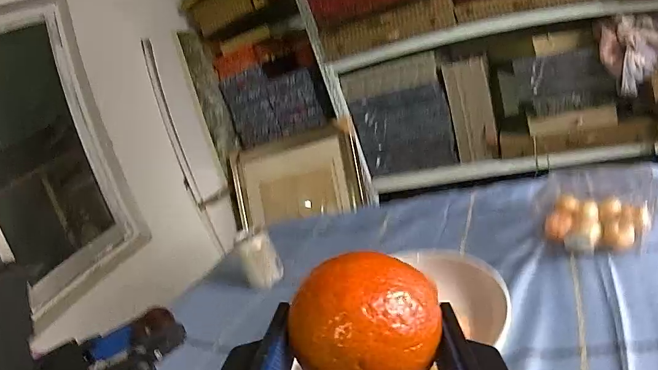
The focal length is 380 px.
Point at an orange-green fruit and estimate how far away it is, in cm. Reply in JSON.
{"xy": [363, 324], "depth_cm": 9.6}
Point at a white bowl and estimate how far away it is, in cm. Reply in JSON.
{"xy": [469, 285], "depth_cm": 42.5}
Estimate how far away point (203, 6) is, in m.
1.501
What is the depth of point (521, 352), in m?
0.326
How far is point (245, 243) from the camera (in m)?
0.592
